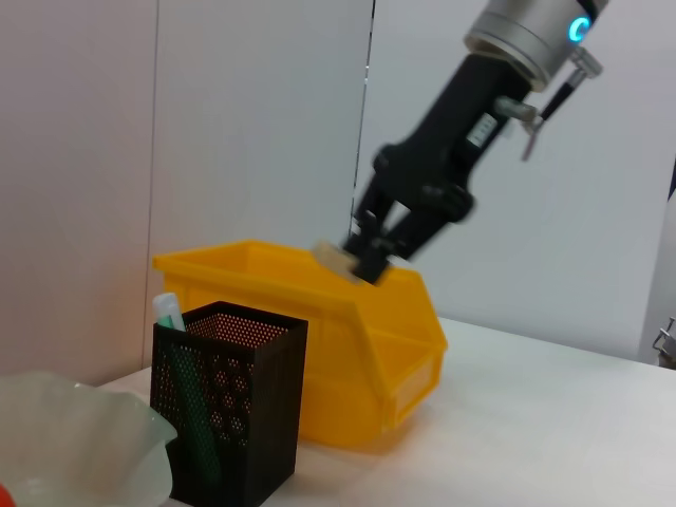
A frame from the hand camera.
The spot at pixel (407, 411) — depth? Roughly is fine. Answer: Close to 491 mm.
The spot at pixel (628, 216) — depth? Roughly is fine. Answer: Close to 790 mm.
The spot at pixel (27, 338) — depth? Roughly is fine. Answer: Close to 495 mm.
The spot at pixel (37, 311) — depth? Roughly is fine. Answer: Close to 499 mm.
The spot at pixel (382, 408) — depth? Roughly is fine. Answer: Close to 456 mm.
The spot at pixel (129, 171) — depth? Roughly is fine. Answer: Close to 555 mm.
Estimate the true distance between the spot at pixel (651, 193) and the spot at pixel (37, 311). Roughly is fine. Answer: Estimated: 679 mm.
How much is the distance from the spot at pixel (129, 171) to the spot at pixel (27, 338)? Roughly is fine. Answer: Around 159 mm.
